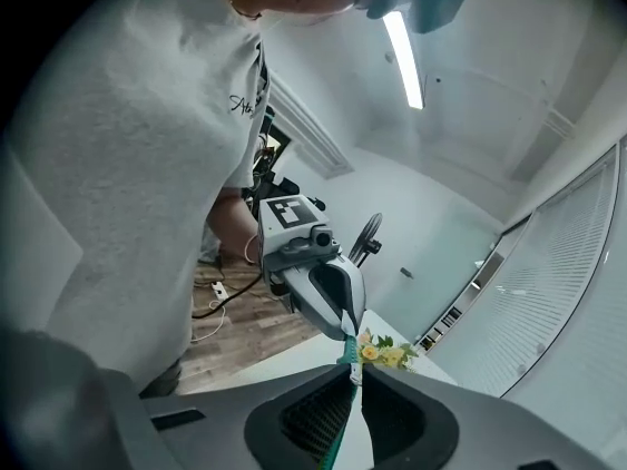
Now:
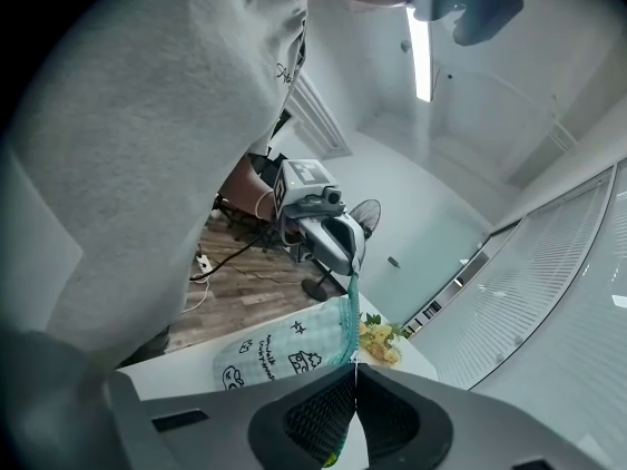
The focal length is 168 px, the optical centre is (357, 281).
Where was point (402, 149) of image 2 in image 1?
[402, 159]
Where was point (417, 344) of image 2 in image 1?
[436, 357]
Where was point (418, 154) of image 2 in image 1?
[416, 162]
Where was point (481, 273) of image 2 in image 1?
[498, 274]
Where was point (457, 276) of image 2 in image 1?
[473, 279]
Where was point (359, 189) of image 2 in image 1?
[365, 205]
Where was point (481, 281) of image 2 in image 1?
[499, 282]
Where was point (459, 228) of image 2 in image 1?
[469, 231]
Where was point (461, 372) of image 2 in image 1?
[483, 386]
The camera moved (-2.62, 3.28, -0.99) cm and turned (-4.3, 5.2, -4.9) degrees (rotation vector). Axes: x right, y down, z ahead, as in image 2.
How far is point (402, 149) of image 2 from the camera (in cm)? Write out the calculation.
Match in image 1: (402, 159)
Lens distortion: too large to triangulate
Estimated depth ≈ 248.1 cm
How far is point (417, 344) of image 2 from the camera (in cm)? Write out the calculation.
Match in image 1: (436, 357)
Lens distortion: too large to triangulate
Estimated depth ≈ 136.8 cm
